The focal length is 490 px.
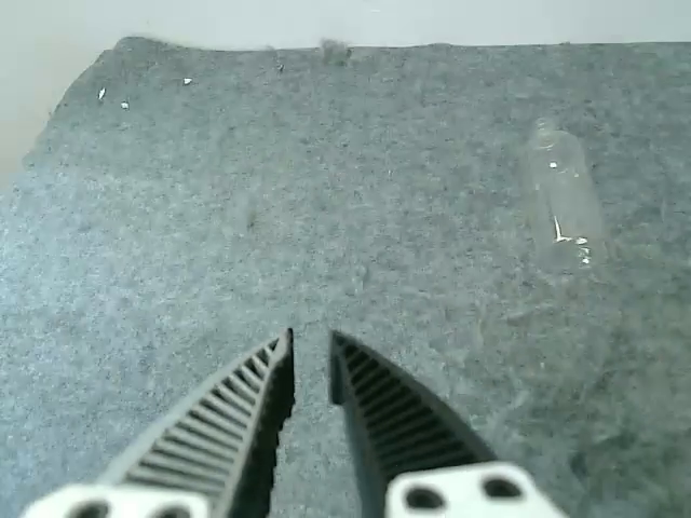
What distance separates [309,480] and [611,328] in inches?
7.14

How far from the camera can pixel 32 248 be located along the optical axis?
359 millimetres

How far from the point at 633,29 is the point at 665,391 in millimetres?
262

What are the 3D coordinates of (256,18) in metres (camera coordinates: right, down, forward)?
(-0.076, -0.210, 0.420)

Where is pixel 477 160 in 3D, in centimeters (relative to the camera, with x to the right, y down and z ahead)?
(8.9, -6.9, 32.5)

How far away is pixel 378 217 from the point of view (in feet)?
1.046

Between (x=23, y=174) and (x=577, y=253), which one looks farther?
(x=23, y=174)

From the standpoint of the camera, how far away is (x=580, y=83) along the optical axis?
0.340m

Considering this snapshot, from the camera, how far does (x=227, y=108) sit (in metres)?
0.387

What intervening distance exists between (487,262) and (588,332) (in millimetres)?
66

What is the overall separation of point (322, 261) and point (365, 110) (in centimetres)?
12.7

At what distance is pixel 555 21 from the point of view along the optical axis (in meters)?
0.367

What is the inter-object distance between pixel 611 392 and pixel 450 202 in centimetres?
14.1

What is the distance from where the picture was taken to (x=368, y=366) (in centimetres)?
11.6

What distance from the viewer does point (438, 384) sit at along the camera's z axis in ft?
0.876

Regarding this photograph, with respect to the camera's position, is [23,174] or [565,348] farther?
[23,174]

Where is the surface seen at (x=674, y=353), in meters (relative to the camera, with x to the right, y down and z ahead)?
(0.171, 0.047, 0.253)

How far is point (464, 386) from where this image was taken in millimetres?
264

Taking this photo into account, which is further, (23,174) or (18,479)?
(23,174)

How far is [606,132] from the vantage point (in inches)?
12.51

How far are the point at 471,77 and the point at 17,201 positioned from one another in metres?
0.361
